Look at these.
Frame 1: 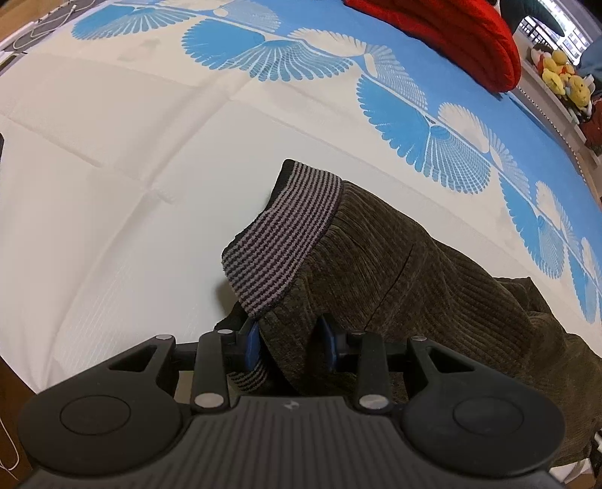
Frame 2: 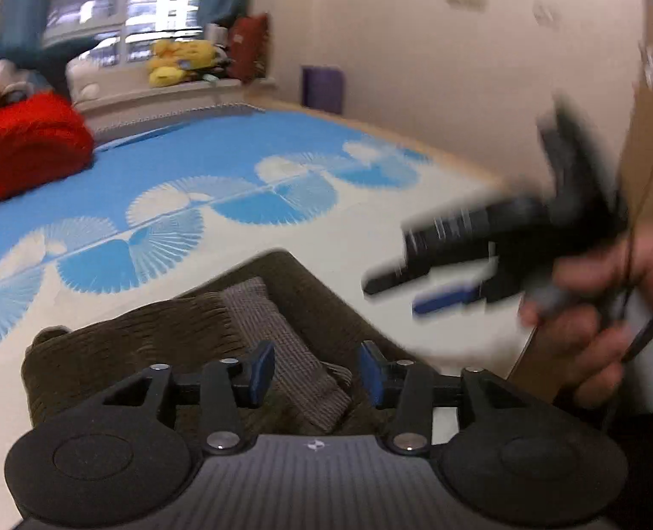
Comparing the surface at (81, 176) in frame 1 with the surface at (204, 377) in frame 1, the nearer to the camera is the surface at (204, 377) in frame 1.
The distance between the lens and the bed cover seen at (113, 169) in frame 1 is 0.21 m.
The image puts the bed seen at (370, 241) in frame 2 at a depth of 0.49 m.
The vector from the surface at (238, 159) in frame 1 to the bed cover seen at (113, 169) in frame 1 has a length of 0.12 m.
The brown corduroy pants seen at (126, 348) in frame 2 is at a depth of 0.23 m.
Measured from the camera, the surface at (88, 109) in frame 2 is 0.90 m away.
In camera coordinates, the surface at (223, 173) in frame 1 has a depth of 0.24 m.
